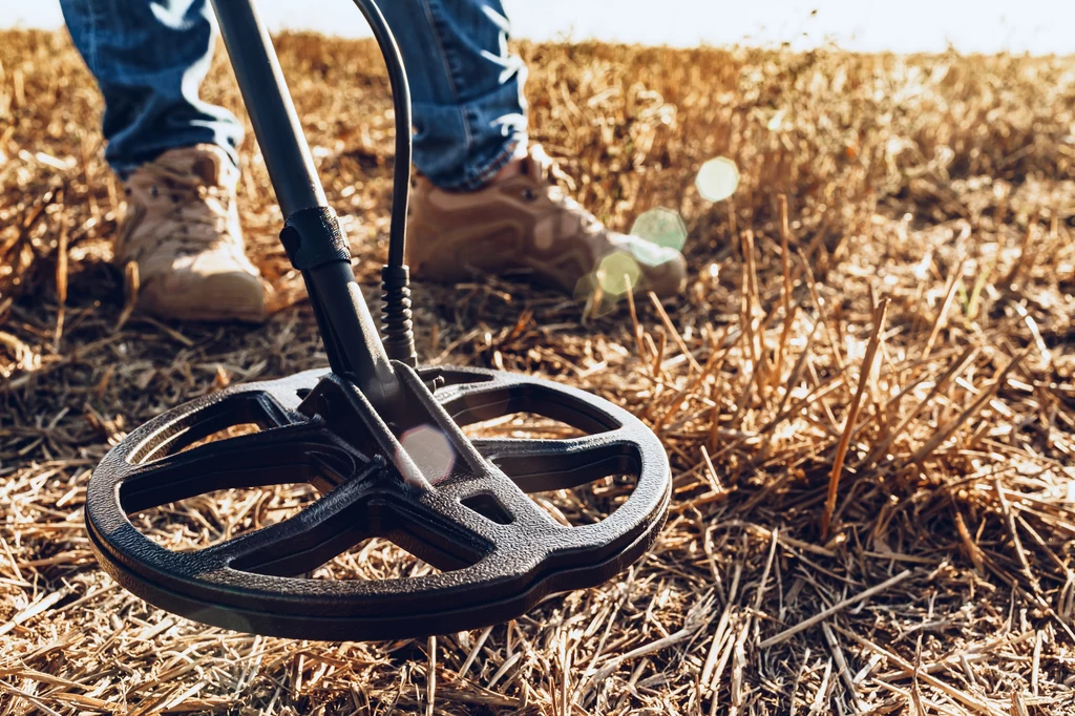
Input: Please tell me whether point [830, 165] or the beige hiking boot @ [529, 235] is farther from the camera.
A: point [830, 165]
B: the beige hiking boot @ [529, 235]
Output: A: point [830, 165]
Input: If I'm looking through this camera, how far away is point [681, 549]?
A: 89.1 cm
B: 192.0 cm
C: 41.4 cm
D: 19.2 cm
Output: A: 89.1 cm
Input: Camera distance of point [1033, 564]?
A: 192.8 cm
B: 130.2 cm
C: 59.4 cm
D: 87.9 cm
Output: D: 87.9 cm
